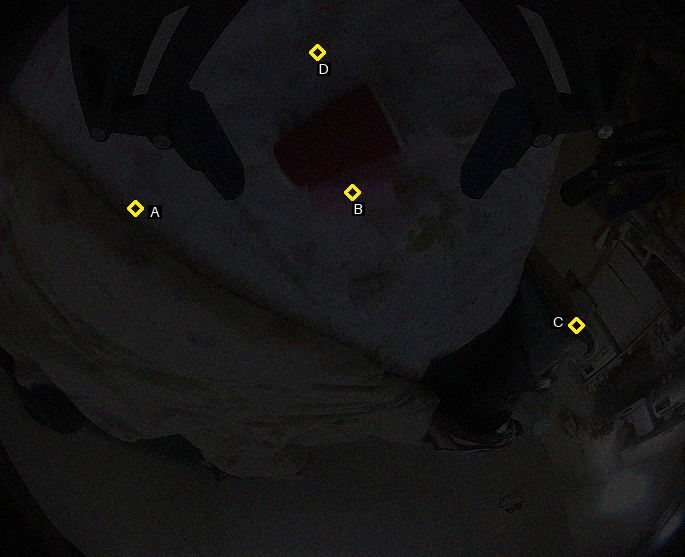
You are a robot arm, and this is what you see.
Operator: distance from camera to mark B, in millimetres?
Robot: 285
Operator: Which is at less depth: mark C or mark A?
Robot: mark A
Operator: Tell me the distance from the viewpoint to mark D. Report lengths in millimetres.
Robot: 205
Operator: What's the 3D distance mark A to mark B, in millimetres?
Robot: 293
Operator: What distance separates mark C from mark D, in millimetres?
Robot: 664
